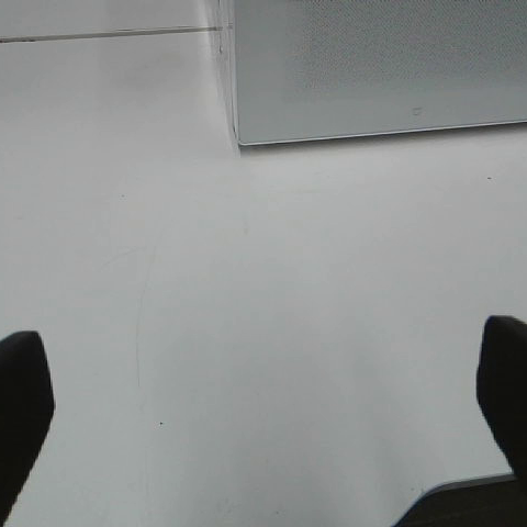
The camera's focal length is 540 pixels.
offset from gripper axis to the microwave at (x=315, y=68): Right 4.8 cm; up 4.4 cm.
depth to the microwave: 46.9 cm.
